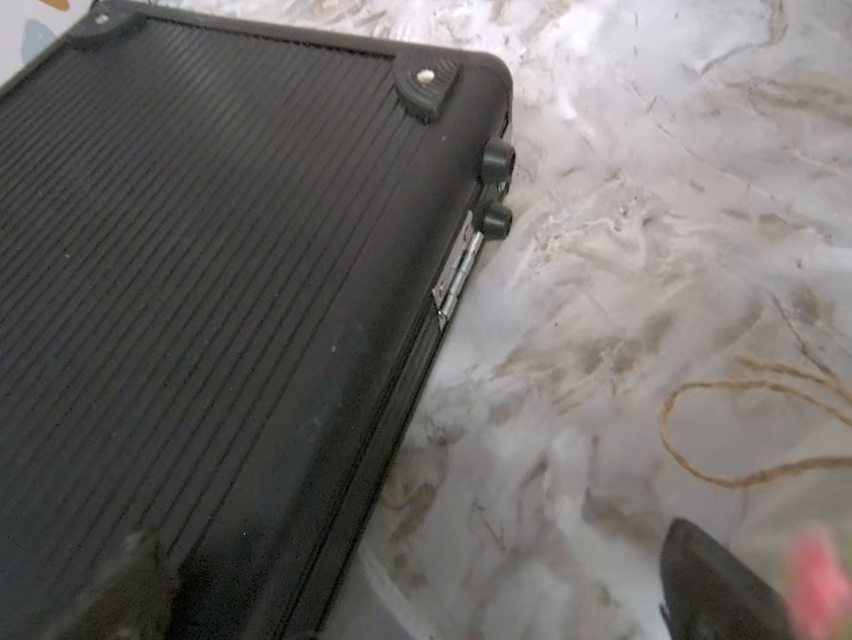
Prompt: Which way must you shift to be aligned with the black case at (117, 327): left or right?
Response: For the black case at (117, 327), it's left.

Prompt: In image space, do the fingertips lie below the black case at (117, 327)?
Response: Yes.

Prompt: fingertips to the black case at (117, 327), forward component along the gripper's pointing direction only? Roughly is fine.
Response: It's 0.05 m.

